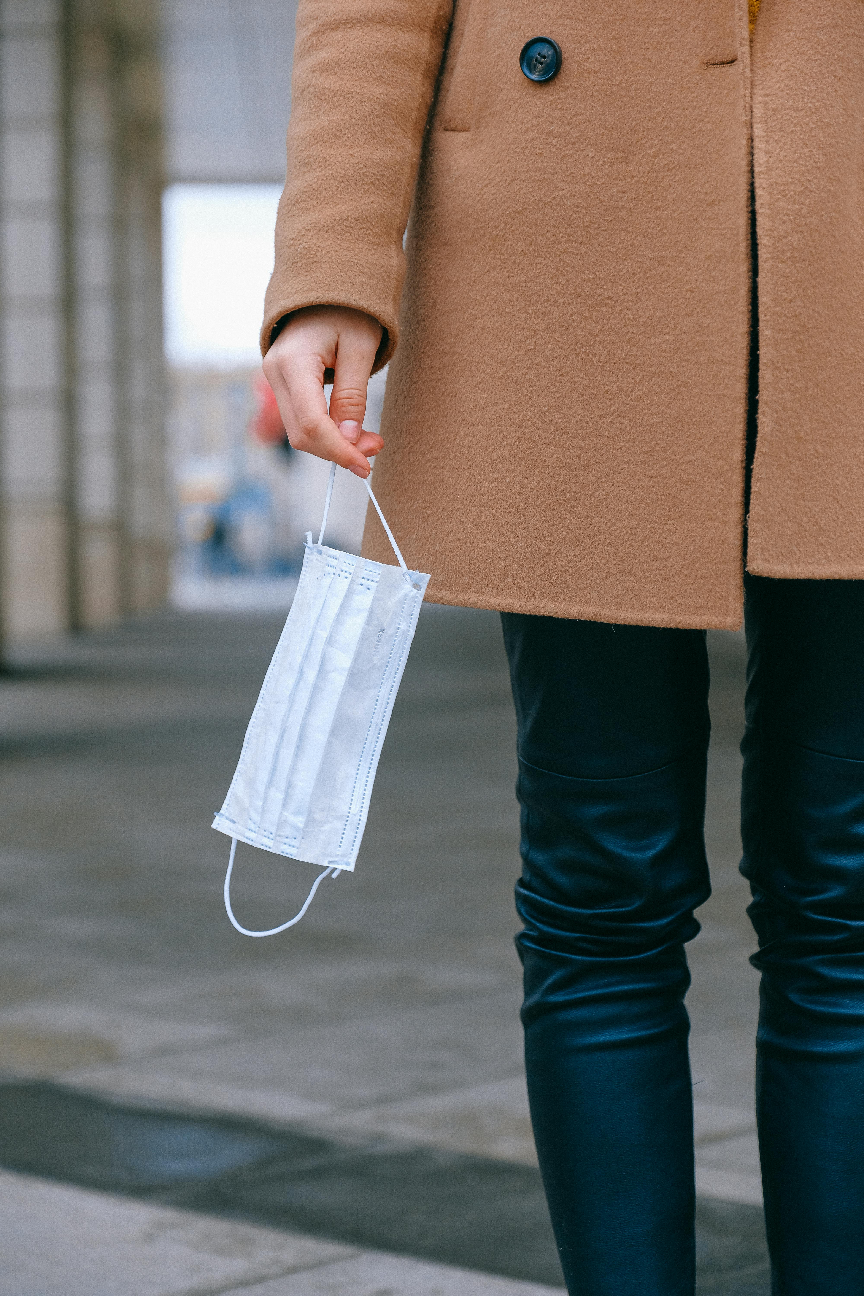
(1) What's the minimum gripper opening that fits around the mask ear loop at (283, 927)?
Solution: approx. 0.07 metres
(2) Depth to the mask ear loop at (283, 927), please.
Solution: approx. 1.43 metres
